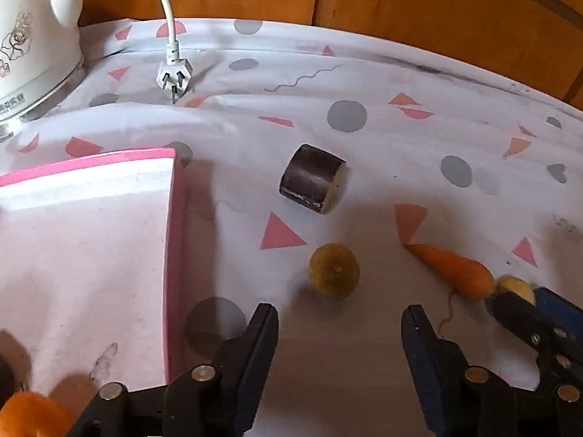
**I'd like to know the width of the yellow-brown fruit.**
approx. 2.6 centimeters

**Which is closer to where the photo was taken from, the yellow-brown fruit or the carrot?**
the yellow-brown fruit

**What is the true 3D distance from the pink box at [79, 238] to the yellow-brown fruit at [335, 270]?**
approx. 15.1 centimeters

